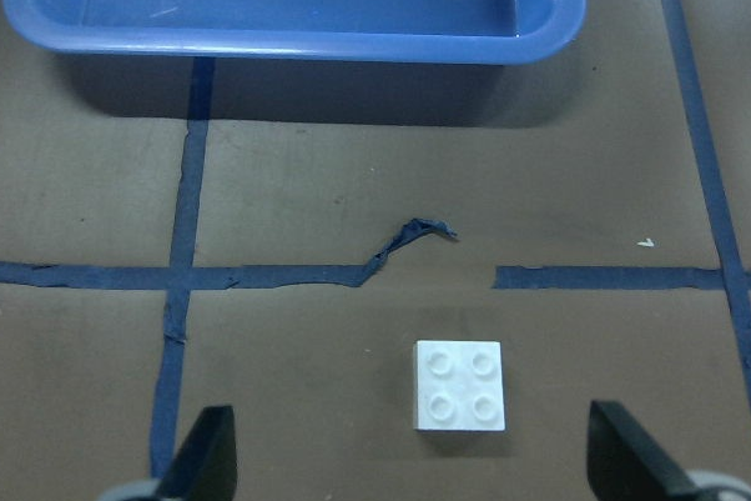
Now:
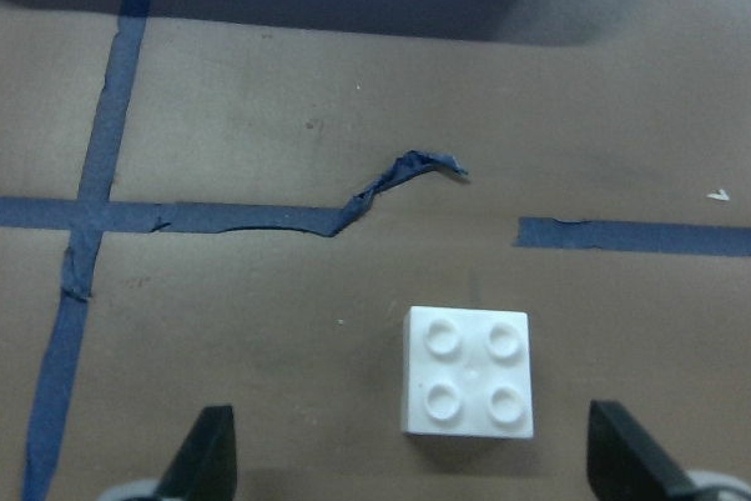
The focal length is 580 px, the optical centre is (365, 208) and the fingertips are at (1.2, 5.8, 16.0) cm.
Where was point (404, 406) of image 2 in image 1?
[415, 411]
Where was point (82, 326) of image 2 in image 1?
[182, 361]
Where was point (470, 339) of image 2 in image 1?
[460, 363]
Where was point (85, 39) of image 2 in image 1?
[163, 139]
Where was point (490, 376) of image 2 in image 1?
[474, 389]
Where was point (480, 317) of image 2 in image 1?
[467, 347]
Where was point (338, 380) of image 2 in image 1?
[367, 393]
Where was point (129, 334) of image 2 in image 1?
[215, 366]
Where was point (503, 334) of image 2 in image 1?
[483, 358]
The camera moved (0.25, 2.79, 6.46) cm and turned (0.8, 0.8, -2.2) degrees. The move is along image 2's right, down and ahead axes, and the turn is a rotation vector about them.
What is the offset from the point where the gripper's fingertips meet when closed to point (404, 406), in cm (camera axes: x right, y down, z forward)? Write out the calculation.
Same point in image 1: (415, 411)
Lens distortion: small
With the camera's turn undone = (415, 411) rotated by (-0.8, -0.8, 2.2) degrees = (399, 422)
Shift in y = 422 - 406 = 16 px
Pixels from centre = 422 - 208 = 214 px
Depth = (focal length * move down - pixels from centre * move ahead) / shift = (580 * 2.79 - 214 * 6.46) / 16 = (1618.2 - 1382.44) / 16 = 235.76 / 16 = 14.7 cm
Right of the camera = (x - centre x) * depth / focal length = (404 - 365) * 14.7 / 580 = 1.0 cm
Down from the camera = (y - centre y) * depth / focal length = (406 - 208) * 14.7 / 580 = 5.0 cm
From the fingertips = (right, down, depth) - fingertips = (1.0, 5.0, 14.7) - (1.2, 5.8, 16.0) = (-0.2, -0.8, -1.3) cm
Is that point where the fingertips would close? yes
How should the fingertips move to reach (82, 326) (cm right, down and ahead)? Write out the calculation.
Same point in image 1: (182, 361)
Lens distortion: small
With the camera's turn undone = (182, 361) rotated by (-0.8, -0.8, 2.2) degrees = (166, 363)
Shift in x = 166 - 82 = 84 px
Pixels from centre = 166 - 365 = -199 px
Depth = (focal length * move right - pixels from centre * move ahead) / shift = (580 * 0.25 - (-199) * 6.46) / 84 = (145 - (-1285.54)) / 84 = 1430.54 / 84 = 17.0 cm
Right of the camera = (x - centre x) * depth / focal length = (82 - 365) * 17.0 / 580 = -8.3 cm
Down from the camera = (y - centre y) * depth / focal length = (326 - 208) * 17.0 / 580 = 3.5 cm
From the fingertips = (right, down, depth) - fingertips = (-8.3, 3.5, 17.0) - (1.2, 5.8, 16.0) = (-9.5, -2.3, 1.0) cm
Is that point where the fingertips would close? no
